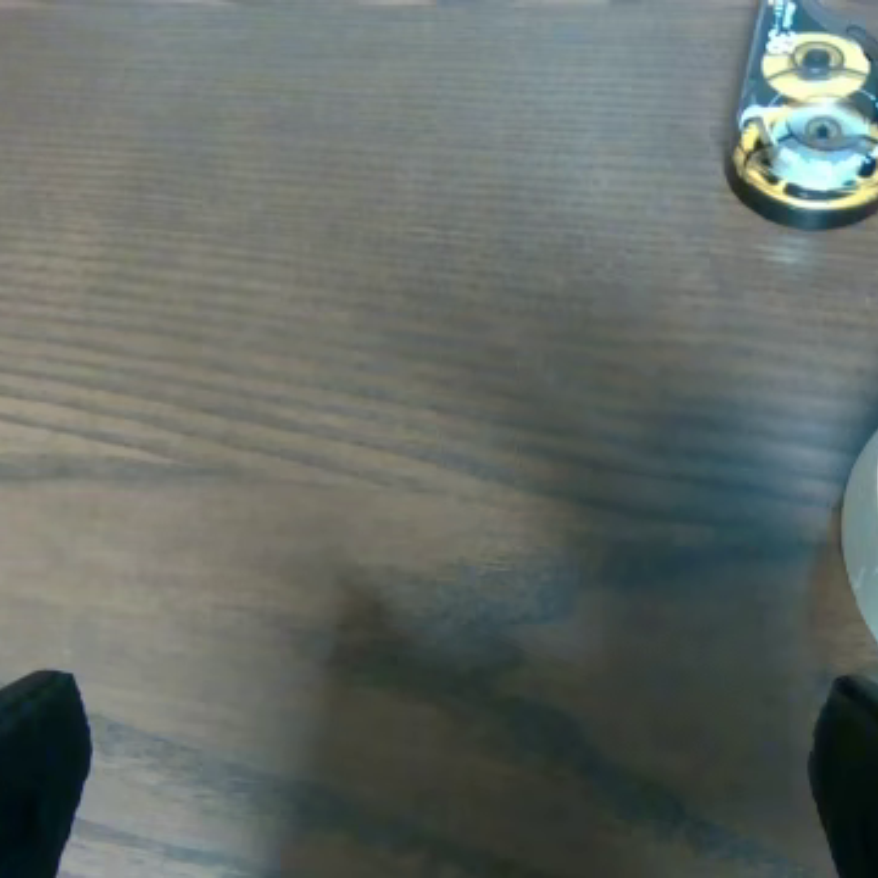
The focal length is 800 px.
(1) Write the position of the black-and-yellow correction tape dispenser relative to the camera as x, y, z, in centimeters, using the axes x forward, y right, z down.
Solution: [21.3, 10.3, -8.7]
